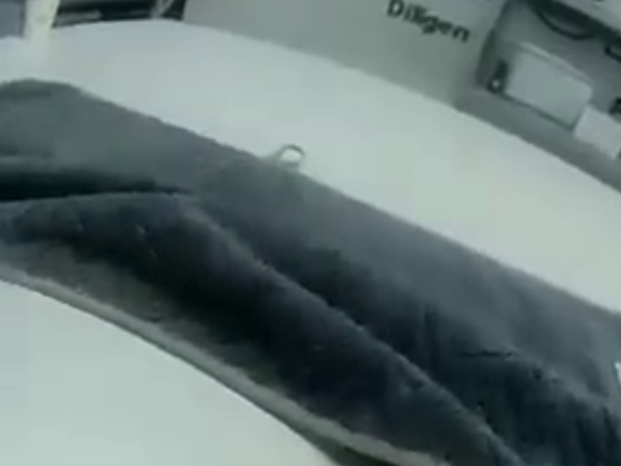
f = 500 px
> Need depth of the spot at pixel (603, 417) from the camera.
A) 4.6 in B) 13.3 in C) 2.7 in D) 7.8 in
D
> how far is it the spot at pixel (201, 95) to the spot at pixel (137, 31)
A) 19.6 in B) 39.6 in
A
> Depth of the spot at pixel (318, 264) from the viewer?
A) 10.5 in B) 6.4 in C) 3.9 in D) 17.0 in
A
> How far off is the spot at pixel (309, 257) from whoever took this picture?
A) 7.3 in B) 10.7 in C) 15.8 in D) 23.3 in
B
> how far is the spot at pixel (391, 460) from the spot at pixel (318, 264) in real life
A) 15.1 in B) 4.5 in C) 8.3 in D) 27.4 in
B
